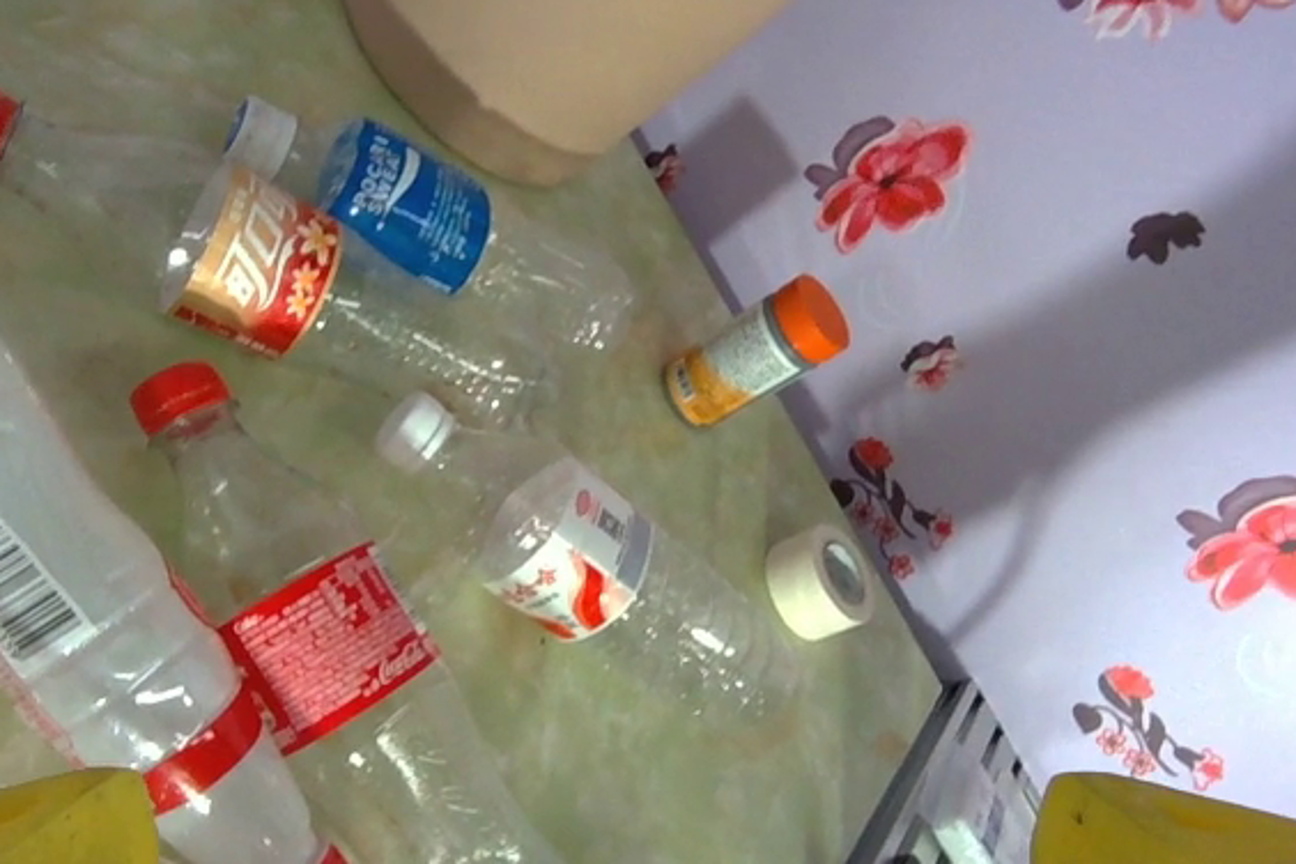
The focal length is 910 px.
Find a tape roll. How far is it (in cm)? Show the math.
Location: (819, 580)
Opposite edges: (800, 533), (840, 631)
Apparent size = √((840 - 800)² + (631 - 533)²) = 106 px
Real size ≈ 6.4 cm
Distance from the camera = focal length × real size / apparent size = 910 × 6.4 / 106 = 54.9 cm
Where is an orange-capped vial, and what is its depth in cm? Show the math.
Location: (789, 334)
Opposite edges: (677, 408), (836, 302)
Apparent size = √((836 - 677)² + (408 - 302)²) = 191 px
Real size ≈ 11.5 cm
Distance from the camera = focal length × real size / apparent size = 910 × 11.5 / 191 = 54.8 cm
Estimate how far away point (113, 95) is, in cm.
37.7
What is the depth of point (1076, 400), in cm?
62.9
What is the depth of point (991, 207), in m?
0.629
